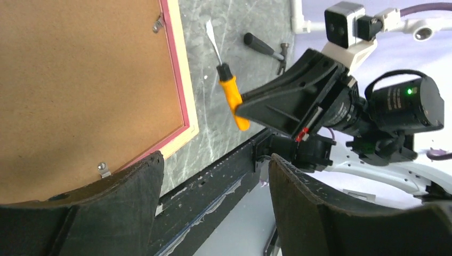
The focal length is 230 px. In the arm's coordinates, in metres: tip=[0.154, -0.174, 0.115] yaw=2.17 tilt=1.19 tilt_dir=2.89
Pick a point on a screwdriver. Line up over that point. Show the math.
Screwdriver: pixel (228, 78)
Where the gripper would land: (116, 136)
Offset right in the image: about 0.092 m
Offset up in the image: about 0.048 m
Image right, in the arm's axes = (cos(yaw), sin(yaw)) = (cos(2.17), sin(2.17)) = (-0.564, 0.826)
Image up, in the arm's axes = (-sin(yaw), cos(yaw)) = (-0.826, -0.564)
Move = offset right * image right + offset up * image up = 0.092 * (-0.564, 0.826) + 0.048 * (-0.826, -0.564) = (-0.092, 0.049) m
New position = tip + move = (0.154, -0.174) + (-0.092, 0.049) = (0.062, -0.125) m
Distance to move = sqrt((-0.092)^2 + 0.049^2) = 0.104 m
Already lined up (within 0.02 m)? 0.104 >= 0.02, so no
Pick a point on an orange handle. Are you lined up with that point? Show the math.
Orange handle: pixel (233, 95)
Where the gripper would land: (116, 136)
Offset right in the image: about 0.103 m
Offset up in the image: about 0.030 m
Image right, in the arm's axes = (cos(yaw), sin(yaw)) = (cos(2.17), sin(2.17)) = (-0.564, 0.826)
Image up, in the arm's axes = (-sin(yaw), cos(yaw)) = (-0.826, -0.564)
Move = offset right * image right + offset up * image up = 0.103 * (-0.564, 0.826) + 0.030 * (-0.826, -0.564) = (-0.083, 0.068) m
New position = tip + move = (0.154, -0.174) + (-0.083, 0.068) = (0.071, -0.106) m
Distance to move = sqrt((-0.083)^2 + 0.068^2) = 0.107 m
Lined up (within 0.02 m)? 0.107 >= 0.02, so no
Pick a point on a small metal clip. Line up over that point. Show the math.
Small metal clip: pixel (159, 23)
Where the gripper would land: (116, 136)
Offset right in the image: about 0.052 m
Offset up in the image: about 0.099 m
Image right, in the arm's axes = (cos(yaw), sin(yaw)) = (cos(2.17), sin(2.17)) = (-0.564, 0.826)
Image up, in the arm's axes = (-sin(yaw), cos(yaw)) = (-0.826, -0.564)
Move = offset right * image right + offset up * image up = 0.052 * (-0.564, 0.826) + 0.099 * (-0.826, -0.564) = (-0.111, -0.013) m
New position = tip + move = (0.154, -0.174) + (-0.111, -0.013) = (0.043, -0.187) m
Distance to move = sqrt((-0.111)^2 + (-0.013)^2) = 0.112 m
Already lined up (within 0.02 m)? 0.112 >= 0.02, so no
